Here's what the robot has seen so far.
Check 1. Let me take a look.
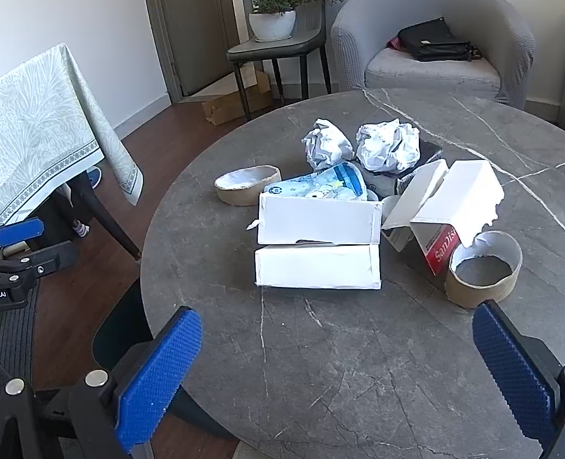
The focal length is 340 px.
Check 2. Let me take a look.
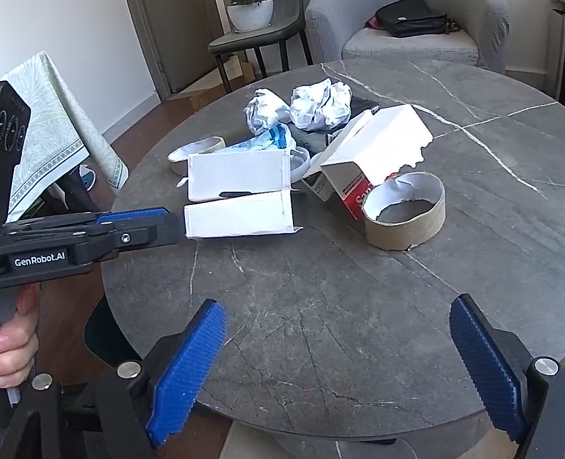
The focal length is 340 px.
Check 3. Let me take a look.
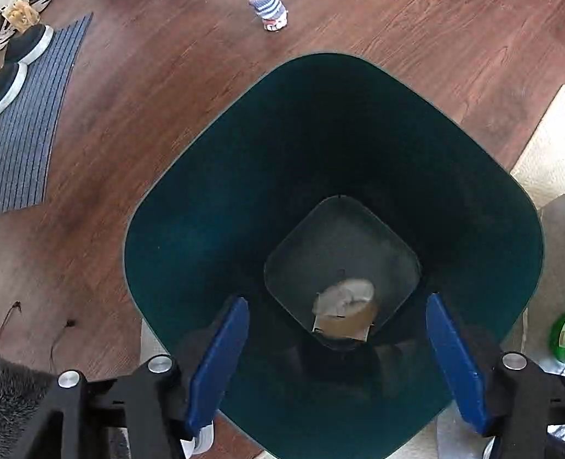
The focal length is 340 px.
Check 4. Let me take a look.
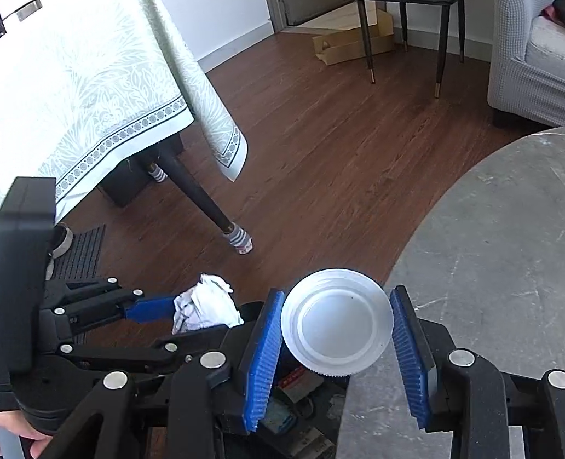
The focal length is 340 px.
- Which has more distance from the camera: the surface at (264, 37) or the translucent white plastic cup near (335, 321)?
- The surface at (264, 37).
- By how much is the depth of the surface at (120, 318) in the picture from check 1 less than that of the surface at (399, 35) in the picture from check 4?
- 87.9 centimeters.
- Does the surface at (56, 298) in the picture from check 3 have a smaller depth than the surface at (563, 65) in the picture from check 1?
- Yes.
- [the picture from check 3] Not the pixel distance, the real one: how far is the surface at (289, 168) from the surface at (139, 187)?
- About 33.4 centimeters.
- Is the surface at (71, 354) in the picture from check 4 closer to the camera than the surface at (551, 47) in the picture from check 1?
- Yes.
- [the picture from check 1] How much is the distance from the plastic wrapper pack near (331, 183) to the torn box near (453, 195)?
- About 9.4 centimeters.
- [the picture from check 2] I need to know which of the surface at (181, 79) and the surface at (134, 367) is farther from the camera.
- The surface at (181, 79).
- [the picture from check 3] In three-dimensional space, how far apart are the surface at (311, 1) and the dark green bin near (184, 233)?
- About 54.5 centimeters.
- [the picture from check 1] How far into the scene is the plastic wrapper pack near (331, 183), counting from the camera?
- About 25.0 centimeters.
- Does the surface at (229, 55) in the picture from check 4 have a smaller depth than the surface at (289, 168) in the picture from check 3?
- No.
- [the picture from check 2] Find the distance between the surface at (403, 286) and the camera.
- About 16.8 centimeters.
